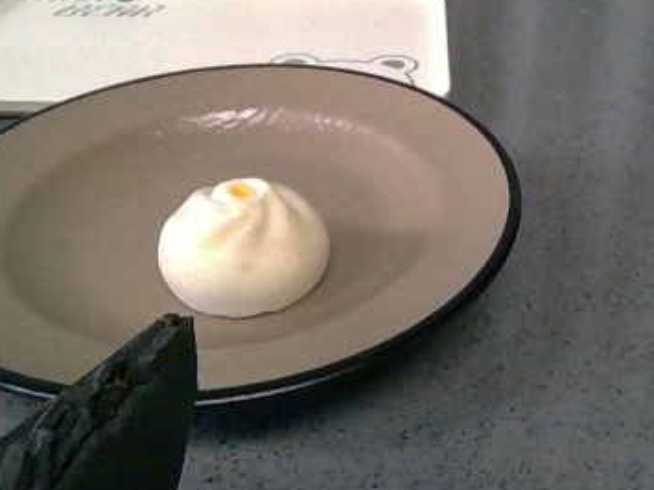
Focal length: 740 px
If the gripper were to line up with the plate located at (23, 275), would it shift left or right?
Left

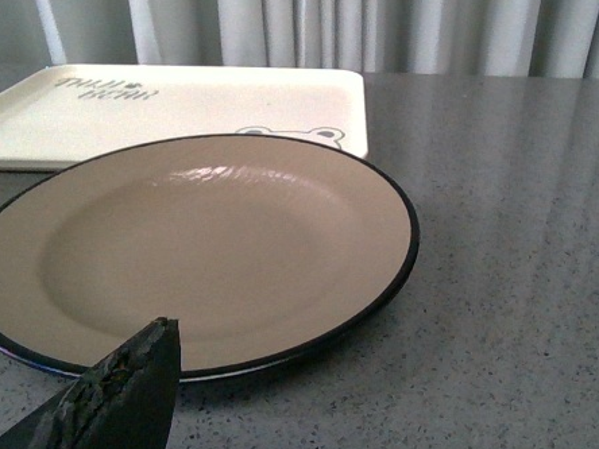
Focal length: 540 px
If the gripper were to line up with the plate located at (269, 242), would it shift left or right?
Left

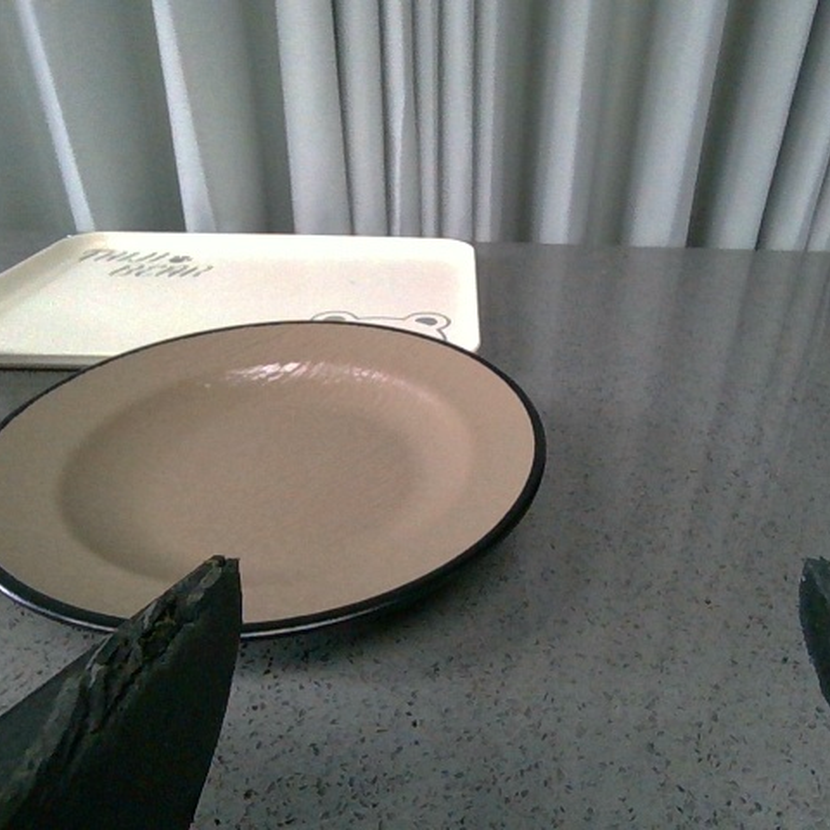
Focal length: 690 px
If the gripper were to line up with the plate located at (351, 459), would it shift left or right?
Left

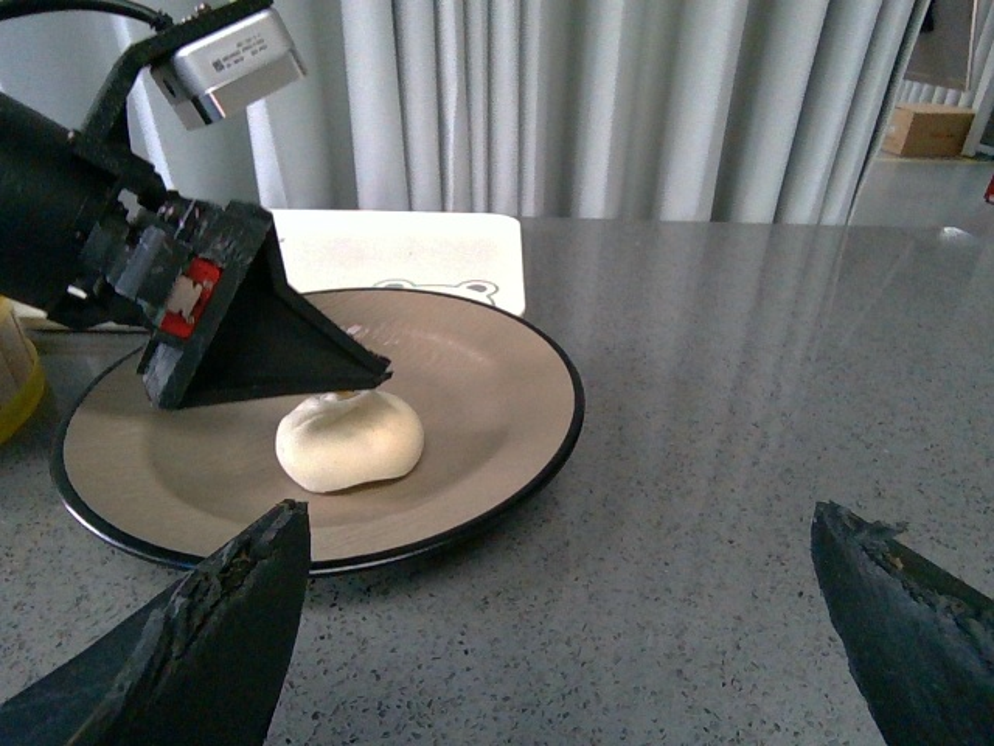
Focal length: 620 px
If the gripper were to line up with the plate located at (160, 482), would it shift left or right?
Left

